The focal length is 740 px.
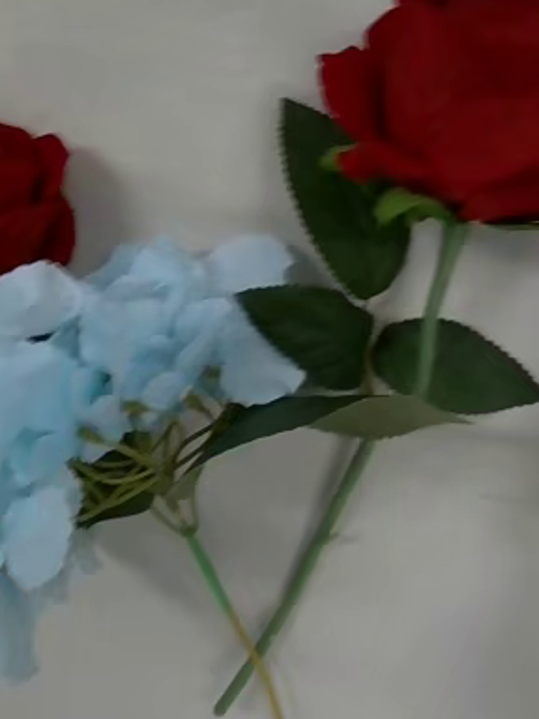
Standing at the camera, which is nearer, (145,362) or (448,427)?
(145,362)

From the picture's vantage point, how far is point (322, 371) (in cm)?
25.7

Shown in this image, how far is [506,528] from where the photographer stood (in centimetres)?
28.2

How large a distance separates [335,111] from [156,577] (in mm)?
227

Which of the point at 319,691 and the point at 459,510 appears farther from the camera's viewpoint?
the point at 319,691

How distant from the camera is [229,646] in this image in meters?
0.337

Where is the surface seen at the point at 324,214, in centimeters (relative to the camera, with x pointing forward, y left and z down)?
(24.7, -1.8, -4.8)

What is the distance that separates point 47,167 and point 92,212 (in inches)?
1.33

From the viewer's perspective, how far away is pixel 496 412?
0.868 feet

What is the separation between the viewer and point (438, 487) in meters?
0.285

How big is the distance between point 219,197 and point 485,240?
96 mm

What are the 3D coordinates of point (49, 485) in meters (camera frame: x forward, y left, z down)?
(0.212, 0.065, 0.037)

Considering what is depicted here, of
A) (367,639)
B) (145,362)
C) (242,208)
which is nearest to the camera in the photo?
(145,362)

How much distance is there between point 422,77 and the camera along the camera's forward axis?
0.193 meters

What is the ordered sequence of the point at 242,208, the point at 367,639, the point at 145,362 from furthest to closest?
the point at 367,639
the point at 242,208
the point at 145,362

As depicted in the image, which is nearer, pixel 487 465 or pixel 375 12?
pixel 375 12

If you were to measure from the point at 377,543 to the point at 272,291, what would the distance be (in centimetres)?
11.9

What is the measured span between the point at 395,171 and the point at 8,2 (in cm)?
17.8

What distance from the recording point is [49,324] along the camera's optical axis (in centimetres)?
23.7

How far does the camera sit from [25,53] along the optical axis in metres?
0.283

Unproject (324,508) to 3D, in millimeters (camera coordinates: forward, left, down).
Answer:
(302, -22, 61)

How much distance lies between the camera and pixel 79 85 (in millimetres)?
280

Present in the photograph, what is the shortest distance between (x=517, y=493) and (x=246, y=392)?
11.0cm
